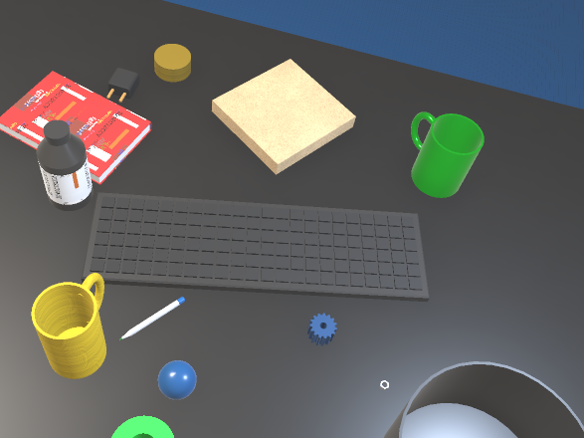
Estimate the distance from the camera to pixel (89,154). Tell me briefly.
Estimated at 925 mm.
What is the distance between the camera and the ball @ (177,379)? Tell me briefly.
Somewhere near 743 mm.
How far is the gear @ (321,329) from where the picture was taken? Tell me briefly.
Approximately 820 mm.
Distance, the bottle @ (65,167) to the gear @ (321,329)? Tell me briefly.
Roughly 364 mm in a straight line.
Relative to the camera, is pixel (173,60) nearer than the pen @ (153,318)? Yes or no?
no
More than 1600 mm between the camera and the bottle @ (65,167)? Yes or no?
no
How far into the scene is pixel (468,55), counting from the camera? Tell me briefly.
2370 mm.
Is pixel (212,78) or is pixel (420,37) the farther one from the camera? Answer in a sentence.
Pixel (420,37), it's more distant.
